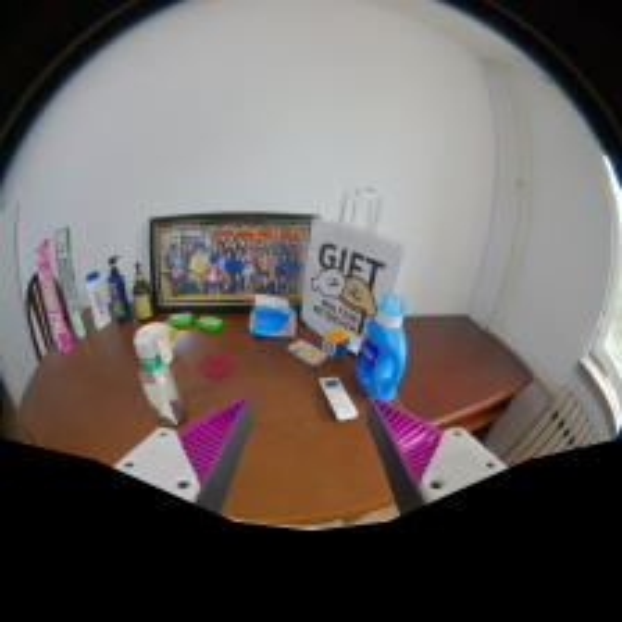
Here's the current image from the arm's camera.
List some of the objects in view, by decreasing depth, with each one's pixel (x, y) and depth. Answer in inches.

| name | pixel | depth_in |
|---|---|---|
| framed group photo | [198, 262] | 29.7 |
| blue tissue pack | [276, 320] | 28.2 |
| green packet | [209, 323] | 28.0 |
| green packet | [176, 320] | 27.8 |
| puzzle cube | [334, 342] | 25.3 |
| dark blue pump bottle | [120, 306] | 25.1 |
| white gift bag | [351, 267] | 24.6 |
| red round coaster | [215, 365] | 22.9 |
| white mug | [165, 337] | 20.8 |
| blue detergent bottle | [381, 356] | 19.7 |
| white remote control | [342, 406] | 19.2 |
| clear plastic bottle | [156, 381] | 13.5 |

